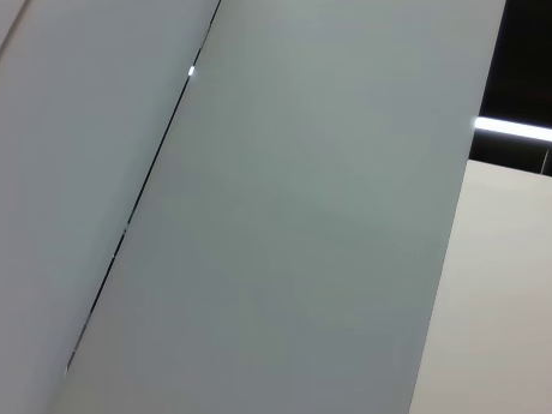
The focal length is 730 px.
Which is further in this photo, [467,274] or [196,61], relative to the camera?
[467,274]

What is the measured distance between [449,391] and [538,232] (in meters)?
0.81

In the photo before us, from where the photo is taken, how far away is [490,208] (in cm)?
327.2

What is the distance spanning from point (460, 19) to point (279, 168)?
328mm

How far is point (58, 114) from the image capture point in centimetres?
67.2

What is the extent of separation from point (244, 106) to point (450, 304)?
90.28 inches

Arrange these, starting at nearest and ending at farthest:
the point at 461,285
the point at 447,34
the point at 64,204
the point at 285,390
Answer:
the point at 64,204, the point at 285,390, the point at 447,34, the point at 461,285

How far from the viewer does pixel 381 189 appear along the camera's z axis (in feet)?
3.01

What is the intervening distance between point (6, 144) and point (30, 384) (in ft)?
0.97

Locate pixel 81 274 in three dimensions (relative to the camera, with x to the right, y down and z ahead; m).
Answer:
(-0.220, 0.076, 0.818)

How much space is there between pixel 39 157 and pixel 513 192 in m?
2.92

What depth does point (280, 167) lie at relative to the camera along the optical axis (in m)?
0.94

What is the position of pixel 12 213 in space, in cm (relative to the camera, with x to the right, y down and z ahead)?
(-23.4, 0.5, 64.0)

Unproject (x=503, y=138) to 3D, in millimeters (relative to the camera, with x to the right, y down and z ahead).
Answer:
(1246, -378, 4131)

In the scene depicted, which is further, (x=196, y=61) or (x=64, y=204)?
(x=196, y=61)

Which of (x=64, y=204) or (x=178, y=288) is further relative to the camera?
(x=178, y=288)

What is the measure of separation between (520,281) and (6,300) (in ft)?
9.04

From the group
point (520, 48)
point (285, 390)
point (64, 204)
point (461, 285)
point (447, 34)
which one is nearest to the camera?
point (64, 204)

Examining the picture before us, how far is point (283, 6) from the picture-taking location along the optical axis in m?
1.03

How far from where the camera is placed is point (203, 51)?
1.01m

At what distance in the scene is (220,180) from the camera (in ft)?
3.06

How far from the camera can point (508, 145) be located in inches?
164.64

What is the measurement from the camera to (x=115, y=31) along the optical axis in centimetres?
74.7
